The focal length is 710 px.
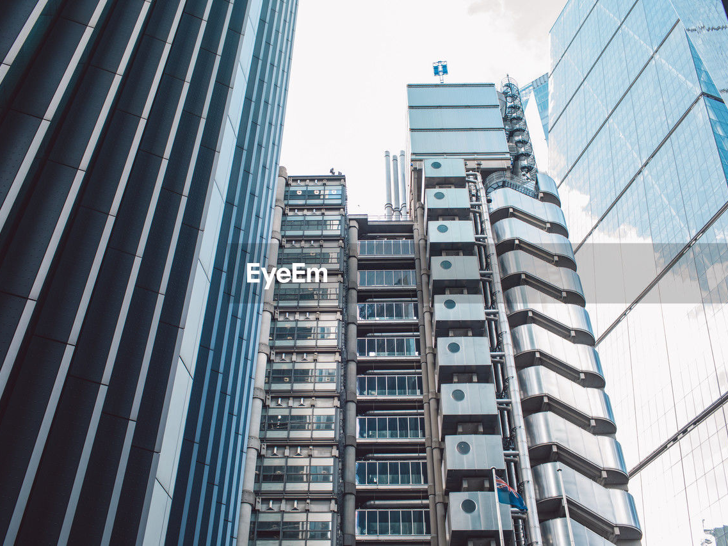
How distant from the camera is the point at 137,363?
19151 millimetres

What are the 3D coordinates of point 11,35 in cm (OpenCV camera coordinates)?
(-744, -502, 1493)

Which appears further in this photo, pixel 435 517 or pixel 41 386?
pixel 435 517

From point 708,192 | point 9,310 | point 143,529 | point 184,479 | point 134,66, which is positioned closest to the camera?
point 9,310

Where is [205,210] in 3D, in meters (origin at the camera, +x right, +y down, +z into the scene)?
(-5.49, -2.17, 24.52)

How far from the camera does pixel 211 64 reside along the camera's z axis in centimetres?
2706

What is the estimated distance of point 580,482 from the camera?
56.1 meters

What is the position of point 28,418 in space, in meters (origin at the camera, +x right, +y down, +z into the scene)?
(-7.12, 3.09, 15.00)

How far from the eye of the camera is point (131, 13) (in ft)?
70.1

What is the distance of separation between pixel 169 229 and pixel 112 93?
4600 millimetres

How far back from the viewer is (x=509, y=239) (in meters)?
70.1

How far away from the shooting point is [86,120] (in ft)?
59.7

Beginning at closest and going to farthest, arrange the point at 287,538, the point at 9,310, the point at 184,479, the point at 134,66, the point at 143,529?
the point at 9,310 → the point at 143,529 → the point at 134,66 → the point at 184,479 → the point at 287,538

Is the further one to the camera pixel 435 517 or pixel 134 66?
pixel 435 517

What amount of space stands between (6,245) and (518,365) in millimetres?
54061

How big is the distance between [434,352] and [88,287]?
167 feet

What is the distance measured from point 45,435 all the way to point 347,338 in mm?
53026

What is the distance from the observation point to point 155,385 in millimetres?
20123

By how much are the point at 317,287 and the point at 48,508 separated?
54.3 m

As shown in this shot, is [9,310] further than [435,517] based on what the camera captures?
No

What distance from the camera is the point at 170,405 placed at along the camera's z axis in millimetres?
20489

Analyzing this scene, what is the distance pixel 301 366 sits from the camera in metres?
64.2

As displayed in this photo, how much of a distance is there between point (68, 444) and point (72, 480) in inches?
34.0
